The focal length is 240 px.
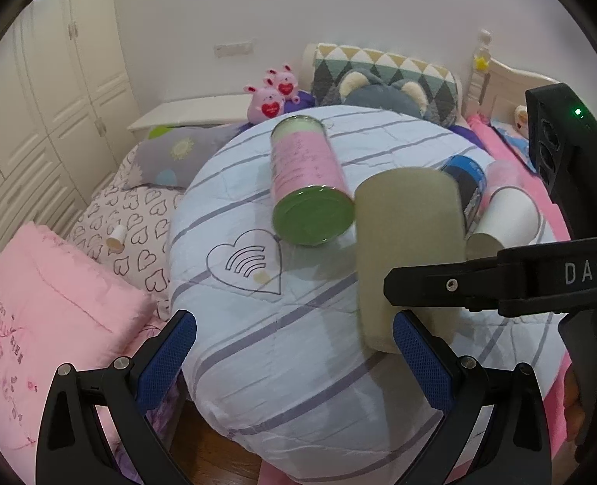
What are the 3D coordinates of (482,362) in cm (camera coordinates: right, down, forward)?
(14.7, 9.5, 13.0)

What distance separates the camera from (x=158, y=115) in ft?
3.65

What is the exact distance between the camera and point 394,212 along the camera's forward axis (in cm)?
12.5

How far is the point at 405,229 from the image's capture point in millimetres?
120

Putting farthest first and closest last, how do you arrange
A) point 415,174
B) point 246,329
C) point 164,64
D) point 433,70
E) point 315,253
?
point 164,64, point 433,70, point 315,253, point 246,329, point 415,174

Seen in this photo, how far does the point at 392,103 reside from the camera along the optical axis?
737 millimetres

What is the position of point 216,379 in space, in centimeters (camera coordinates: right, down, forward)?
(-5.6, 9.5, 13.8)

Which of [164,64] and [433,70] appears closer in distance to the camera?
[433,70]

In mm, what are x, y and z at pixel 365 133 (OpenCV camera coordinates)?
(106, -171, 339)

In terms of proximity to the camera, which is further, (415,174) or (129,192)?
(129,192)

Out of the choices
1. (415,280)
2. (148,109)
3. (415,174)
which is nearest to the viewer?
(415,280)

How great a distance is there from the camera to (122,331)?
0.36 m

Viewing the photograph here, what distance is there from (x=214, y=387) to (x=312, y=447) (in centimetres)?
7.8

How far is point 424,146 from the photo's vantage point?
0.33 metres

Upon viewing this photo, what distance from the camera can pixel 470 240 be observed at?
6.97 inches

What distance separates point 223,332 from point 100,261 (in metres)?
0.88

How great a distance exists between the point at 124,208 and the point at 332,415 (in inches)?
43.93

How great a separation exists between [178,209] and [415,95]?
93.0 cm

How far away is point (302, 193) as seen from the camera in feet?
0.53

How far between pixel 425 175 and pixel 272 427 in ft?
0.59

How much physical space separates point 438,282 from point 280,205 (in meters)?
0.12

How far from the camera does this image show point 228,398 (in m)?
0.13
